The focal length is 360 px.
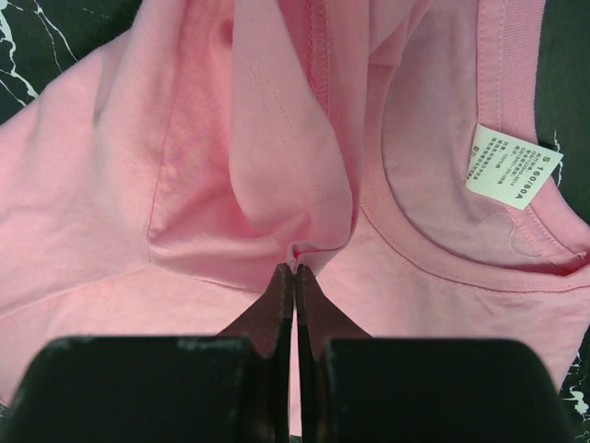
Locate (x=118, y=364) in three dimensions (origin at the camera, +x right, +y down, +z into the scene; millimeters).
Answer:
(-16, 13, 32)

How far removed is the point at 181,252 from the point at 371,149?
0.380 ft

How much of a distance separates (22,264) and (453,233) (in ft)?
1.00

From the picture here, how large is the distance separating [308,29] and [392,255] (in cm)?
12.6

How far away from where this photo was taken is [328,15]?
137mm

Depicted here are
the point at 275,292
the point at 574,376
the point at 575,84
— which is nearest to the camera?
the point at 275,292

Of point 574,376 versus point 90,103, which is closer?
point 90,103

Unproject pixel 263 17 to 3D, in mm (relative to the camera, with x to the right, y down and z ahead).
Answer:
(-13, -76, 131)

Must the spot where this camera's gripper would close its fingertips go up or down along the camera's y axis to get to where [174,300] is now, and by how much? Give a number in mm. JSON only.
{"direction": "down", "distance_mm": 38}

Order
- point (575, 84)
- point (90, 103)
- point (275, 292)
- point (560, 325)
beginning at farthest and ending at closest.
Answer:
1. point (560, 325)
2. point (90, 103)
3. point (575, 84)
4. point (275, 292)

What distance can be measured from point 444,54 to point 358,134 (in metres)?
0.05

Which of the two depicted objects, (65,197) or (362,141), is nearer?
(362,141)

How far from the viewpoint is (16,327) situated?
0.34 metres

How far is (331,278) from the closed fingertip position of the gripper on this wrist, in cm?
8.5

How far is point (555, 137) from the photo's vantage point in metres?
0.16

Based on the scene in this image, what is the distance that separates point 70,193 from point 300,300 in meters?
0.19

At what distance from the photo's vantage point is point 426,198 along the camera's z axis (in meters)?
0.18

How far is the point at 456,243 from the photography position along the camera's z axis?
0.639 ft

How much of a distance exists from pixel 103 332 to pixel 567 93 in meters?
0.37

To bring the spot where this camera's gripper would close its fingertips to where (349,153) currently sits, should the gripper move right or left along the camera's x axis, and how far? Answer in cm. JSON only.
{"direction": "right", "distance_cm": 2.4}

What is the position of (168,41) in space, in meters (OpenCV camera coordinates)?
(-0.057, -0.080, 0.156)

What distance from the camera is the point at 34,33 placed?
7.13 inches

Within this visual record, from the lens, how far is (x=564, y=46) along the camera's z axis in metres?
0.14

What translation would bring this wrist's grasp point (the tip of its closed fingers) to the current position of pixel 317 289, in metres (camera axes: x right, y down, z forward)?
(0.008, 0.001, -0.035)

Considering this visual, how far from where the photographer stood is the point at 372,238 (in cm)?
20.3

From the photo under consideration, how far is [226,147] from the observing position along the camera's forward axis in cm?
18.4

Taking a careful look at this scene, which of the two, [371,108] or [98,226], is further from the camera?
[98,226]
